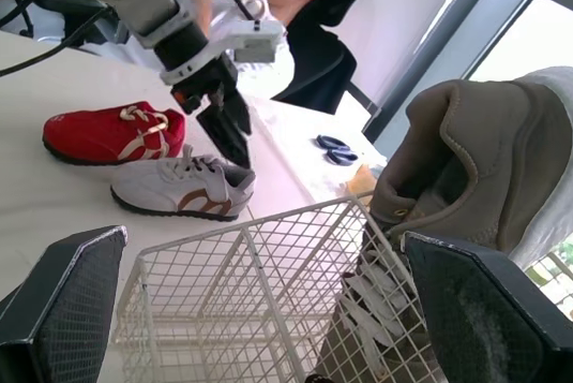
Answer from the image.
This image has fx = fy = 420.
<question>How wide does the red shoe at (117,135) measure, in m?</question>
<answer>0.066 metres</answer>
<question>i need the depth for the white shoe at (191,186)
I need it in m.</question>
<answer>0.452 metres</answer>
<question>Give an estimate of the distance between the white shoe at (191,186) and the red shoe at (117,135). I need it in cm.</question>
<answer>10.4 centimetres</answer>
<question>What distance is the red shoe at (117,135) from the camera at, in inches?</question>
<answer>18.5 inches</answer>
